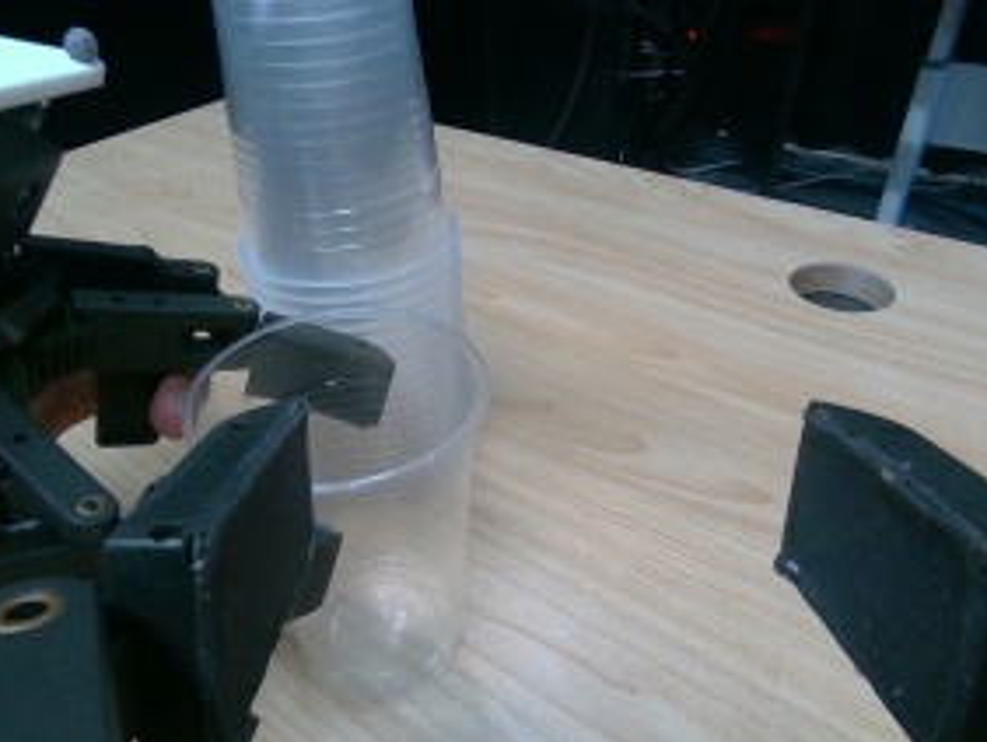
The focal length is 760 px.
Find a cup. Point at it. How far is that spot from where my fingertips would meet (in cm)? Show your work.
Where the fingertips would meet: pixel (535, 463), depth ≈ 11.2 cm
Cup: pixel (386, 624), depth ≈ 19.2 cm
Forward = object depth − fingertip depth = 19.2 − 11.2 = 8.0 cm
Right of the fingertips ≈ -3.1 cm
Down from the fingertips ≈ 4.5 cm
Straight-line distance = √(forward² + right² + down²) = √(8.0² + (-3.1)² + 4.5²) = 9.7 cm
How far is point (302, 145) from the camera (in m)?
0.201
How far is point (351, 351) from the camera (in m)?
0.209
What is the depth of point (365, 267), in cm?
21.7
